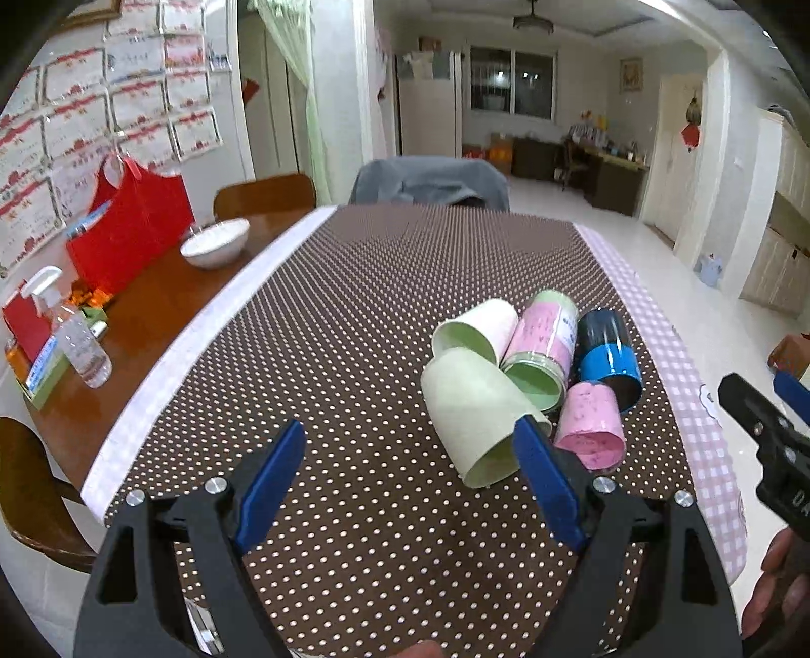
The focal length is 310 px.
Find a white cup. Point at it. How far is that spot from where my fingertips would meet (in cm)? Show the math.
Where the fingertips would meet: at (407, 420), depth ≈ 13.1 cm
White cup: at (481, 329), depth ≈ 27.9 cm
Ahead = object depth − fingertip depth = 27.9 − 13.1 = 14.8 cm
Right of the fingertips ≈ 6.8 cm
Down from the fingertips ≈ -4.3 cm
Total distance = √(ahead² + right² + down²) = √(14.8² + 6.8² + (-4.3)²) = 16.8 cm
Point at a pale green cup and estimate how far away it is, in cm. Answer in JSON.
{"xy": [471, 415], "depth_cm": 21.4}
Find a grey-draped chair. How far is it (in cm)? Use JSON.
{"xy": [431, 182], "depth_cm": 91.0}
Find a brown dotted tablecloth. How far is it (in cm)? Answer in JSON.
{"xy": [355, 324], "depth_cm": 39.6}
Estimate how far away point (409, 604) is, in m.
0.16
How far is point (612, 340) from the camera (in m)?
0.27
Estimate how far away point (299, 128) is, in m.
1.84
